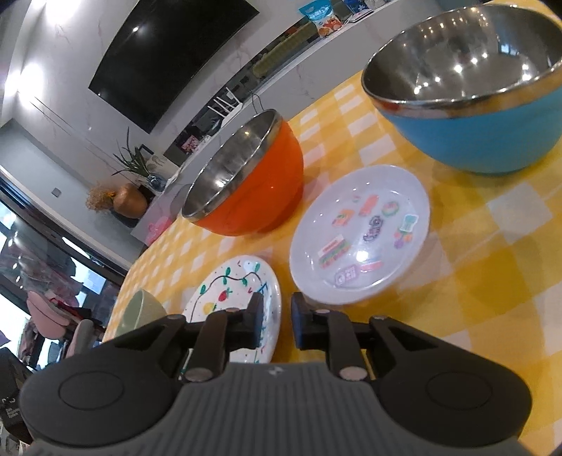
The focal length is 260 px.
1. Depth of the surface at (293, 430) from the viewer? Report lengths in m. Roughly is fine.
0.04
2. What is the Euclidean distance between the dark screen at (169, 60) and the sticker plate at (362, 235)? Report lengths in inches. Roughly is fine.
68
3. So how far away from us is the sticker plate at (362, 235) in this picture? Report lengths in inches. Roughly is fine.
6
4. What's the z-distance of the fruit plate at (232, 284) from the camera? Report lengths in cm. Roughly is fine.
20
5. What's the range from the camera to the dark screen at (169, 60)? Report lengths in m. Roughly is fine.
1.27
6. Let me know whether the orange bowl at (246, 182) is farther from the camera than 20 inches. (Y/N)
N
